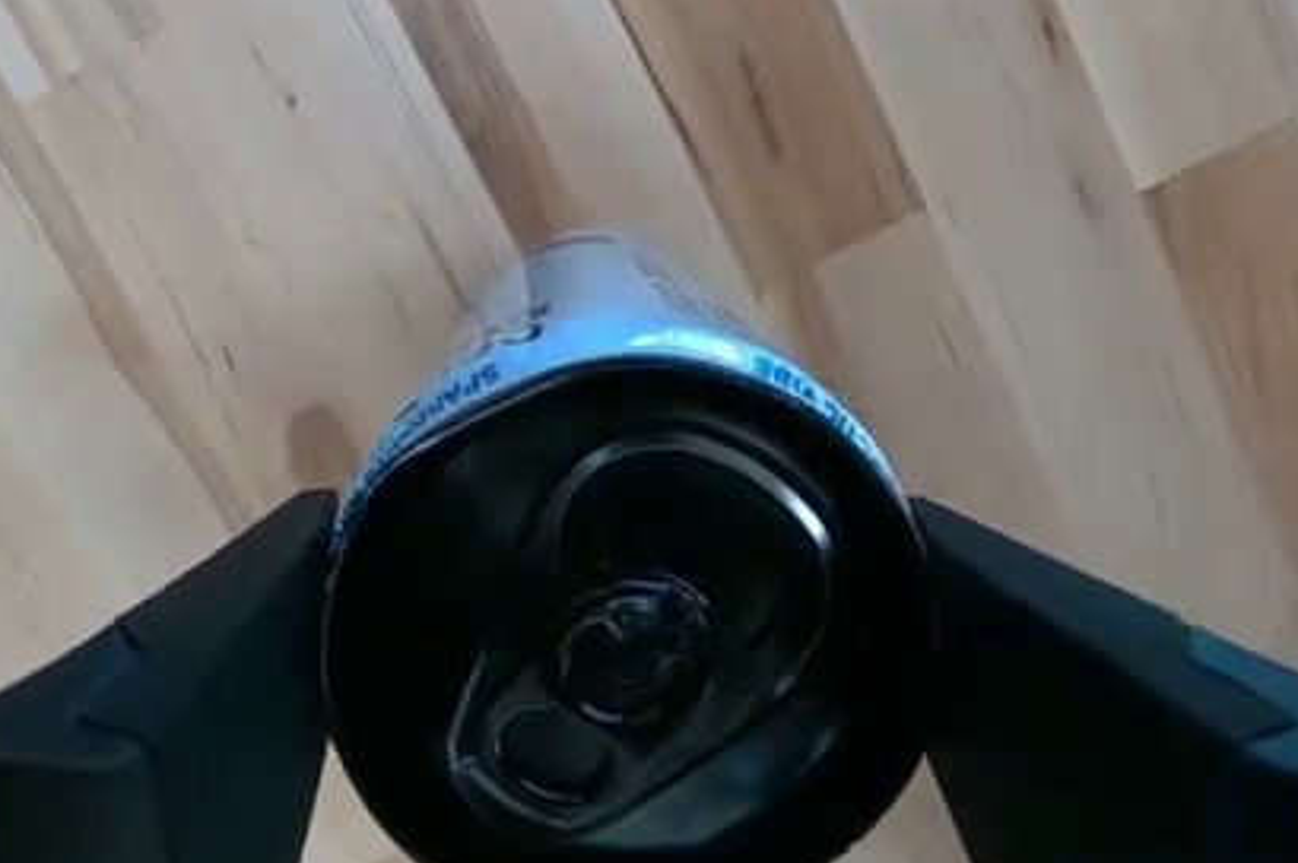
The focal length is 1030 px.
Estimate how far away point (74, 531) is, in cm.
25.9
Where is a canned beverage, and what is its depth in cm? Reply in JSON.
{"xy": [623, 645], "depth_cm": 9.0}
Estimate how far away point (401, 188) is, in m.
0.241
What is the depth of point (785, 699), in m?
0.093
